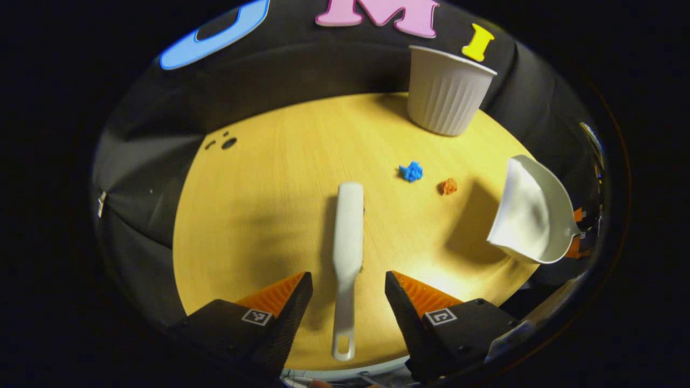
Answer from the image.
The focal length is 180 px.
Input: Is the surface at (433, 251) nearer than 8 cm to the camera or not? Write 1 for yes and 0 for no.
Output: 0
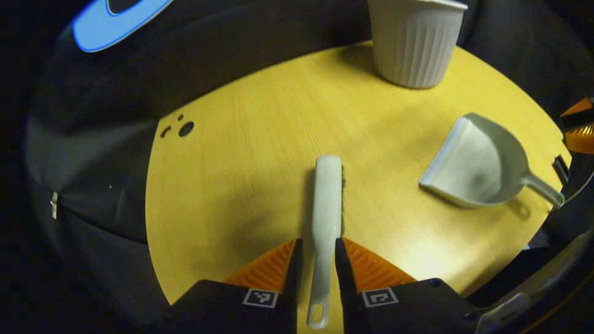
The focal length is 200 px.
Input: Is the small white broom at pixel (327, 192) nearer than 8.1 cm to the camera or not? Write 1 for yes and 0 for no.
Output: 0
